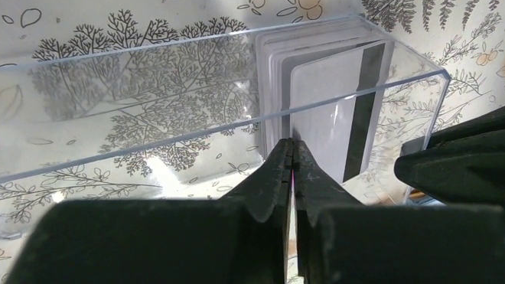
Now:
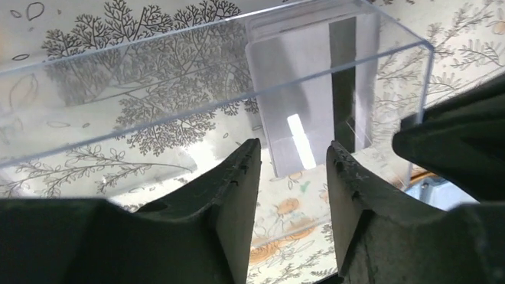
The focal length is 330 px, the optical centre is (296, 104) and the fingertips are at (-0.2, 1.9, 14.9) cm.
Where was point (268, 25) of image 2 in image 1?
[281, 42]
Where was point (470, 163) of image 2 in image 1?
[475, 191]
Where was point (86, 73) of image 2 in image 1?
[78, 87]
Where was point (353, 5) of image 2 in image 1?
[363, 30]
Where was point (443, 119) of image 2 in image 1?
[451, 148]
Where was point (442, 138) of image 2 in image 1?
[449, 165]
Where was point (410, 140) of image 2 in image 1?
[414, 165]
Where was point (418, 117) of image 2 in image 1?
[424, 144]
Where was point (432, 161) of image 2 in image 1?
[435, 188]
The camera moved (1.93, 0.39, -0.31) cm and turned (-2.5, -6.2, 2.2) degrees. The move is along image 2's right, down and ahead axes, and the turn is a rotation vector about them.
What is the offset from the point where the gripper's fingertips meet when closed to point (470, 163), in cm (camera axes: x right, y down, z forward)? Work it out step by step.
In image 1: (475, 191)
Lens distortion: small
Without the rotation = (475, 191) rotated by (2.5, 6.2, -2.2) degrees = (525, 173)
Parallax in x = 525 - 470 = 55 px
Pixels from centre = 525 - 296 = 229 px
Depth = (focal length * move right - pixels from centre * move ahead) / parallax = (330 * 1.93 - 229 * (-0.31)) / 55 = (636.9 - (-70.99)) / 55 = 707.89 / 55 = 12.9 cm
Right of the camera = (x - centre x) * depth / focal length = (470 - 296) * 12.9 / 330 = 6.8 cm
Down from the camera = (y - centre y) * depth / focal length = (163 - 104) * 12.9 / 330 = 2.3 cm
From the fingertips = (right, down, depth) - fingertips = (6.8, 2.3, 12.9) - (-0.2, 1.9, 14.9) = (7.0, 0.4, -2.0) cm
Is that point where the fingertips would close? no
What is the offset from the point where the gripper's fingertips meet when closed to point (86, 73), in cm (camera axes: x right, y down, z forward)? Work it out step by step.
In image 1: (78, 87)
Lens distortion: small
Without the rotation = (78, 87) rotated by (2.5, 6.2, -2.2) degrees = (125, 81)
Parallax in x = 125 - 86 = 39 px
Pixels from centre = 125 - 296 = -171 px
Depth = (focal length * move right - pixels from centre * move ahead) / parallax = (330 * 1.93 - (-171) * (-0.31)) / 39 = (636.9 - 53.01) / 39 = 583.89 / 39 = 15.0 cm
Right of the camera ≈ -9.7 cm
Down from the camera ≈ -1.4 cm
From the fingertips = (right, down, depth) - fingertips = (-9.7, -1.4, 15.0) - (-0.2, 1.9, 14.9) = (-9.5, -3.3, 0.1) cm
Is that point where the fingertips would close? no
